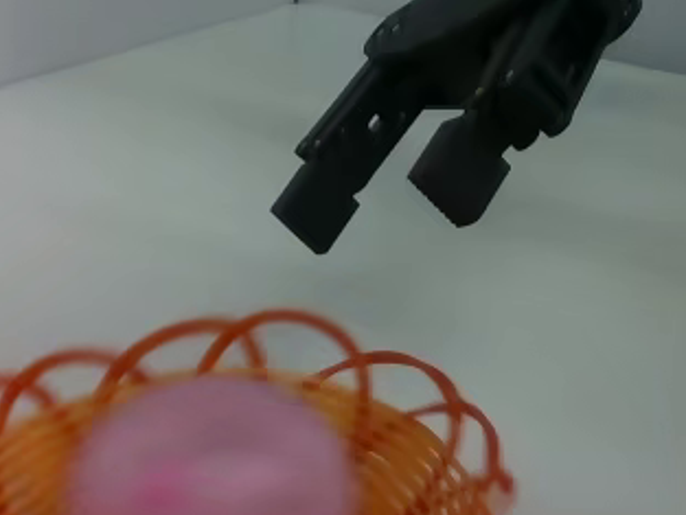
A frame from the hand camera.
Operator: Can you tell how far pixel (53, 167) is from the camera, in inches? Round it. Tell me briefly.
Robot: Seen from the camera, pixel (53, 167) lies at a depth of 22 in.
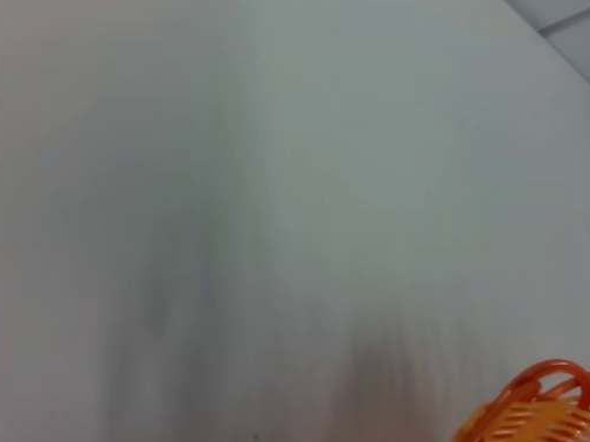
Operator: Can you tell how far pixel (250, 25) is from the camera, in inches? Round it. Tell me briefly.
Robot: Seen from the camera, pixel (250, 25) lies at a depth of 10 in.
